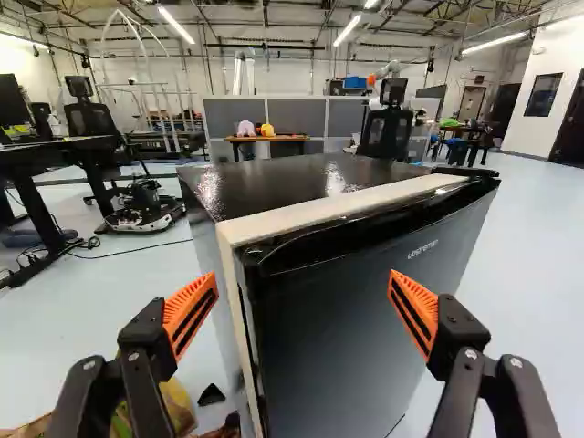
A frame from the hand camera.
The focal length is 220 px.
### Where along the depth axis is the door @ x=342, y=338, counting from the camera? Round it. Don't use digits.
Twenty-five centimetres.

### Could you estimate how far the point at x=453, y=360 is from the camera? Round it. Don't use digits.
Ten centimetres.

### Along the viewing direction, how far away is the fridge @ x=274, y=187? Round it. Don't use digits.
Thirty-one centimetres.

### Report the depth value at the point at x=421, y=140. Round it. Don't use digits.
Three hundred forty-five centimetres.

### How much distance separates the camera from the point at x=526, y=14? Round it. Don't use digits.
Four hundred ninety-four centimetres.

